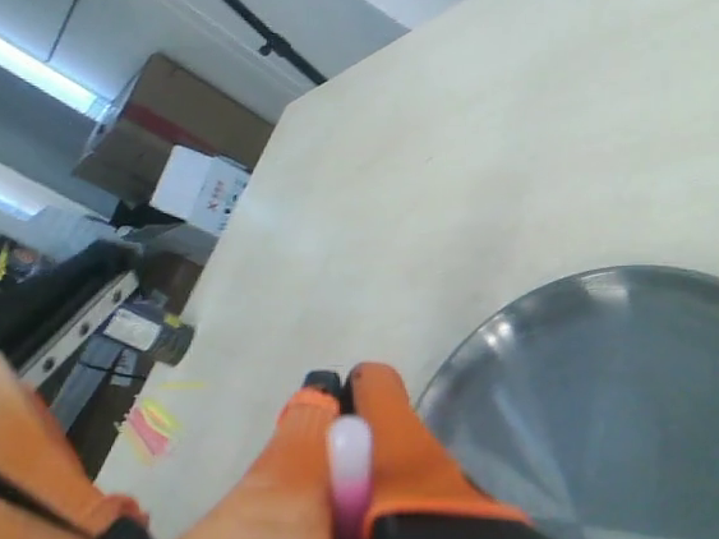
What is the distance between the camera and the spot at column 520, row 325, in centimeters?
38.4
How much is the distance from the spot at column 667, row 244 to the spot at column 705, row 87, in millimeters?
114
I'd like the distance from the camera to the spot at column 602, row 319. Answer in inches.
13.8
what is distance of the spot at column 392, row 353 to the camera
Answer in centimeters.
48.4
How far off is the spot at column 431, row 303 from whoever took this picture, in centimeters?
47.8
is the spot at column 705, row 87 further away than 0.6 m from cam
No
